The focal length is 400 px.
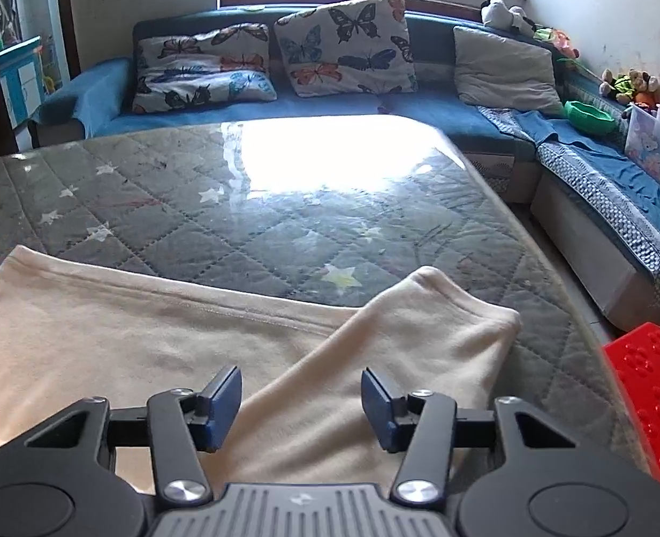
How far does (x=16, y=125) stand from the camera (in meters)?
2.238

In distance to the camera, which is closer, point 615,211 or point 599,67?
point 615,211

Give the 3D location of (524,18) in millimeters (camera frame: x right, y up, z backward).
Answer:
(1103, 1383, -1702)

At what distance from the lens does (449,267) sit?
0.267 metres

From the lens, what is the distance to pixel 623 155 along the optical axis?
1356 mm

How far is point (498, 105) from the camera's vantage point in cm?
164.1

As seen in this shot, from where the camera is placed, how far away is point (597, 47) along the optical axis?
162.2 cm

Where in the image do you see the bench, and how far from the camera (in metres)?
[205, 208], 0.307 metres

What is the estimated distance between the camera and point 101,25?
4.908 feet

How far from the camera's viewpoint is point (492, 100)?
1.644 meters

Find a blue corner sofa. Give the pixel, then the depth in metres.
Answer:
(435, 109), 1.531 metres

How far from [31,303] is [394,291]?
0.236 metres

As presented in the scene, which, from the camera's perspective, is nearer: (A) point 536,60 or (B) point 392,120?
(B) point 392,120

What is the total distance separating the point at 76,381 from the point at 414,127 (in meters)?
0.440

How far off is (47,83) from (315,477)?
4209 mm

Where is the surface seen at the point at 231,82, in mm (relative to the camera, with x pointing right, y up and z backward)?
(-379, 744, -1431)

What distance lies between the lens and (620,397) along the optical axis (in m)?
0.187

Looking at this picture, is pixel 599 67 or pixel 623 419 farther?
pixel 599 67

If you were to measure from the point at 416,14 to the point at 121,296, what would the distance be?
2078mm

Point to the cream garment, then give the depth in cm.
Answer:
(130, 336), 20.1 cm
